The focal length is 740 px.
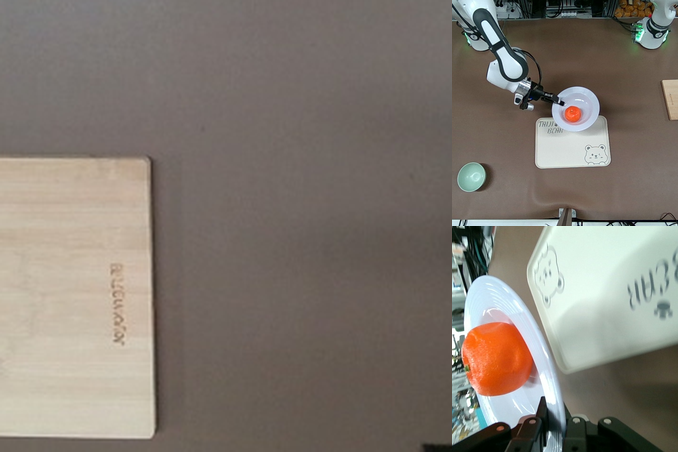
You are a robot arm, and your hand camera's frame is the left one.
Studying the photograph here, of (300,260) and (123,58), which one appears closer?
(123,58)

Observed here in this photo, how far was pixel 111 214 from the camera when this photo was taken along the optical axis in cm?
58.0

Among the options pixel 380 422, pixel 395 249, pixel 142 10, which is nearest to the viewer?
pixel 142 10

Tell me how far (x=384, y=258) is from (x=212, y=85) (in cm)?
19.6

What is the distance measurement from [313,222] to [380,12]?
0.170 meters

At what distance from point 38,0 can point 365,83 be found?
254mm

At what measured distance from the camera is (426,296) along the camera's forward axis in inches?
23.80

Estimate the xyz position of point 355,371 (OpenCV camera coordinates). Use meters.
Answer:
(0.110, 0.122, 0.623)

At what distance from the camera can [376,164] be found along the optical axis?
578 mm

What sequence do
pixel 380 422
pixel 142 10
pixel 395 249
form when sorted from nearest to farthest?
pixel 142 10 → pixel 395 249 → pixel 380 422

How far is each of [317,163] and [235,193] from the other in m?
0.069

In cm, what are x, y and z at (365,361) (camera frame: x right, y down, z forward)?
(11.7, 11.3, 62.0)

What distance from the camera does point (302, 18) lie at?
55.1 cm

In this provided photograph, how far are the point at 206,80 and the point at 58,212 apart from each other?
0.506ft

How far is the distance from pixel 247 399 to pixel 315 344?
0.076 metres

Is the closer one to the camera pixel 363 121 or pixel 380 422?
pixel 363 121

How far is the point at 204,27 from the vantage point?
0.554m

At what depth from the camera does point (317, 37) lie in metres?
0.554

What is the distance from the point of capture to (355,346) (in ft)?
2.025

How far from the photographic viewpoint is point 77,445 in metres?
0.646

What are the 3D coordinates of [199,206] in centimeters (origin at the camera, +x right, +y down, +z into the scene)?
(-2.1, -1.6, 59.0)

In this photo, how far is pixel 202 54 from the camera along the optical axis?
0.559 metres

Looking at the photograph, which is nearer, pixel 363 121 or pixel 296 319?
pixel 363 121
